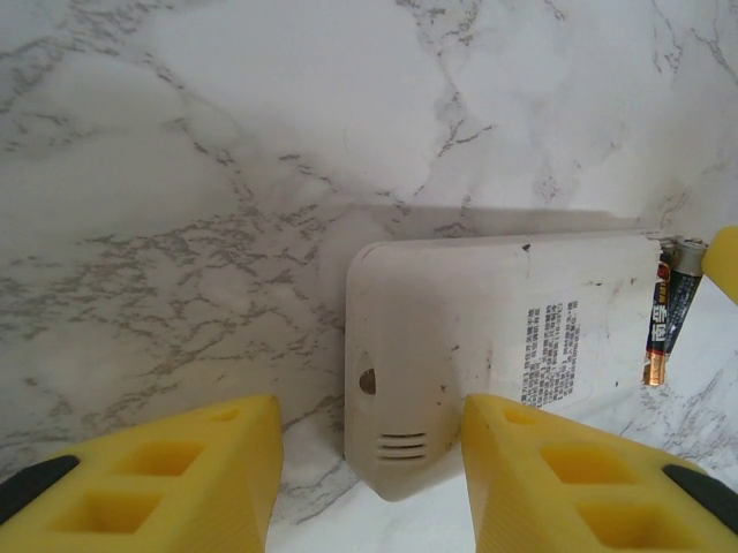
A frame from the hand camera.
Estimate the camera-relative 3D coordinates of the printed label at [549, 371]. Units: centimetres. Axes: x right, y down, z forward.
(4.3, 2.3, 10.7)
Could you work out the 3D offset from the gripper's fingertips to the battery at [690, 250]? Three numbers please, in centimetres, along the camera axes: x right, y down, z forward.
(9.9, -3.7, 4.4)
